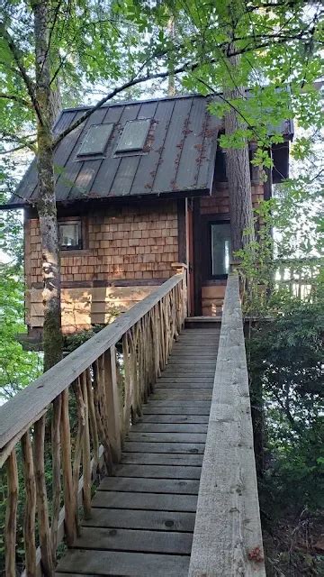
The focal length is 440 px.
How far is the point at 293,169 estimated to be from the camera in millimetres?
21391

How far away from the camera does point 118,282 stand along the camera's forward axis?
31.9 ft

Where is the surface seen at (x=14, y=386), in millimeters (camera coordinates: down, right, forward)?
(3247, -4893, 14547)

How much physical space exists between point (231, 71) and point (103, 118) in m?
6.97

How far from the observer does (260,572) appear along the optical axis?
2.76 ft

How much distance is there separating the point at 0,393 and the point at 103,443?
12.1 m

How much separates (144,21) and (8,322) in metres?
8.97

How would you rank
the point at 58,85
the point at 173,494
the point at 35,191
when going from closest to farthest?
the point at 173,494 → the point at 35,191 → the point at 58,85

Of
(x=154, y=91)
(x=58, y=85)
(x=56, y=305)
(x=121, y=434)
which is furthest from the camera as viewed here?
(x=154, y=91)

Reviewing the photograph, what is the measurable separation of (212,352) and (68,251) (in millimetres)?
4970

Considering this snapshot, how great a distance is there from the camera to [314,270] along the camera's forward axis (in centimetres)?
684

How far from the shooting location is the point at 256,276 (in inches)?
289

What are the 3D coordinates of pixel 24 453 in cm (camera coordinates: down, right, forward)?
(71, -59, 187)

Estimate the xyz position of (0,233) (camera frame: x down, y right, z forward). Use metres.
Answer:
(-1.75, -5.20, 14.08)

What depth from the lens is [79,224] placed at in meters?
10.0

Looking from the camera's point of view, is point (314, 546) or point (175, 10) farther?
point (314, 546)

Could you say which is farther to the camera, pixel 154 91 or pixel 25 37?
pixel 154 91

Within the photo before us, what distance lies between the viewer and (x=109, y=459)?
317 centimetres

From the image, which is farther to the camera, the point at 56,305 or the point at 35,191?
the point at 35,191

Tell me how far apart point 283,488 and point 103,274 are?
18.6ft

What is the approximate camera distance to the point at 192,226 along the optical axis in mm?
10820

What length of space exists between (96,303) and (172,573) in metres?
7.90

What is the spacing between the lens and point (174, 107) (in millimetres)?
11289
